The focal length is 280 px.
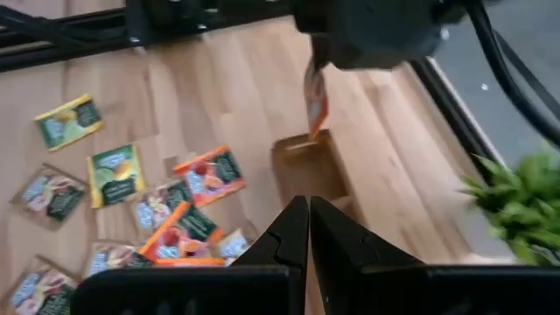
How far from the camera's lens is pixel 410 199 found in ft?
1.20

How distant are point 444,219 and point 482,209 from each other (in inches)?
3.29

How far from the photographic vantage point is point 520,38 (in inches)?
66.21

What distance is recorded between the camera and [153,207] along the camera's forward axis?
0.35 meters

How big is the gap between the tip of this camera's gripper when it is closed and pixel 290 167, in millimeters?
264

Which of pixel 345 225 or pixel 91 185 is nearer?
pixel 345 225

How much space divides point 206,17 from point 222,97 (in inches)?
5.91

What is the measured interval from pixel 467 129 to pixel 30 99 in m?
0.64

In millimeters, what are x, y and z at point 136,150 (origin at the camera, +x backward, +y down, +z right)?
(-381, -9, -202)

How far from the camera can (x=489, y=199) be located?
0.27 meters

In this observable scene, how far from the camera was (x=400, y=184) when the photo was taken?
1.232 ft

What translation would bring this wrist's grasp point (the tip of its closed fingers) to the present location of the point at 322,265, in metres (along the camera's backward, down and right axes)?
(0.026, 0.013, 0.000)

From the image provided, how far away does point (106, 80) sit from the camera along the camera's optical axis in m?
0.43

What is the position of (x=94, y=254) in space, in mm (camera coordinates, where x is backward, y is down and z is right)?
(-326, 113, -222)

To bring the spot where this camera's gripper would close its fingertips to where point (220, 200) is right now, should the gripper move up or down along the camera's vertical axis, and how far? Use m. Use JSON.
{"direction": "down", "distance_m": 0.036}

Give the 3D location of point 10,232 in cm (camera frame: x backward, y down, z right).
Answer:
(-33.5, 8.9, -32.8)

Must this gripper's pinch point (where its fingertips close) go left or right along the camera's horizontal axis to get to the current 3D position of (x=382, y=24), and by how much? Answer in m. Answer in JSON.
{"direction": "right", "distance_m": 0.039}

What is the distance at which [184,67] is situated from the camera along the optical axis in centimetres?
44.8

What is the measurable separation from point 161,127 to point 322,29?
294 mm

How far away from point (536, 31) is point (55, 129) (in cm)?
238.5

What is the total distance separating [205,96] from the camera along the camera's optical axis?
0.43 m

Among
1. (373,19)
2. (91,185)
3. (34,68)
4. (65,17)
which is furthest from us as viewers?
(65,17)

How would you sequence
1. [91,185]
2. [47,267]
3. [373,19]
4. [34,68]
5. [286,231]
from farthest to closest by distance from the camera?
[34,68] > [91,185] > [47,267] > [373,19] > [286,231]

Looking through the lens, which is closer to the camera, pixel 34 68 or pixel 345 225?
pixel 345 225

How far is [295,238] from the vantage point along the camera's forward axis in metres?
0.07

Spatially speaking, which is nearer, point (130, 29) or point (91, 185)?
point (91, 185)

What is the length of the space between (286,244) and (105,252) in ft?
1.14
